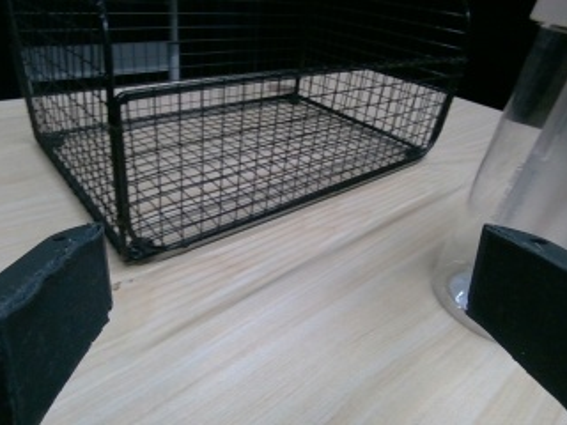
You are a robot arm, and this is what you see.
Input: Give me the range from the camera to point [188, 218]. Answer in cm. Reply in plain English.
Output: In this image, the depth of point [188, 218] is roughly 26.5 cm.
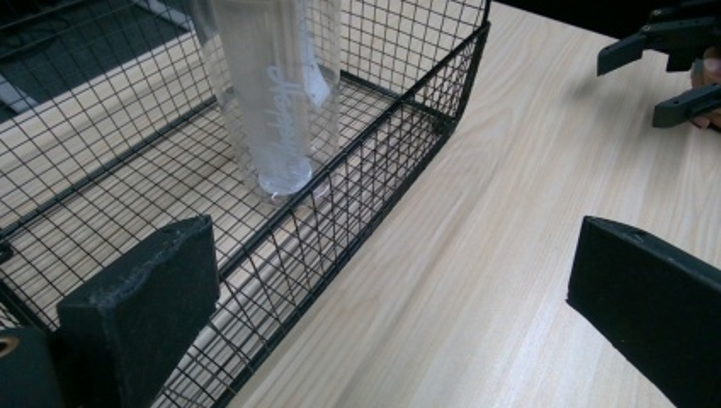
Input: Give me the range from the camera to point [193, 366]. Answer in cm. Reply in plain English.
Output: In this image, the depth of point [193, 366] is roughly 21.1 cm.
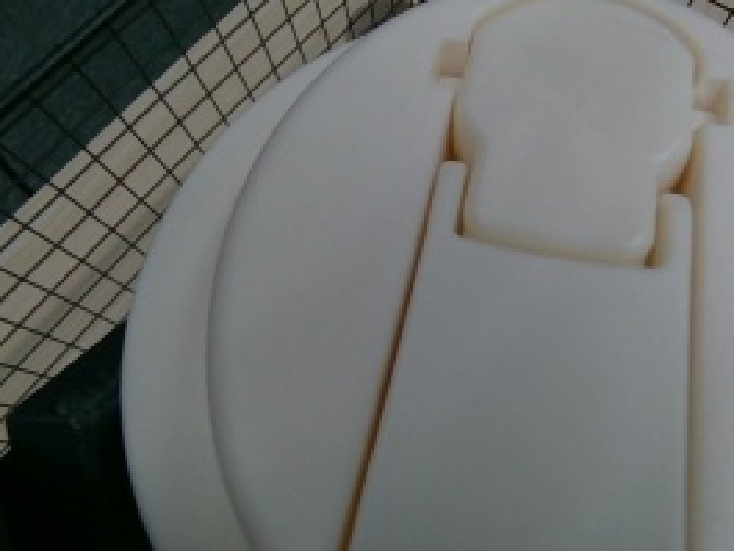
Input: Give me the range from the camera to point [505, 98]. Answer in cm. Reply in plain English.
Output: In this image, the depth of point [505, 98] is roughly 6.8 cm.
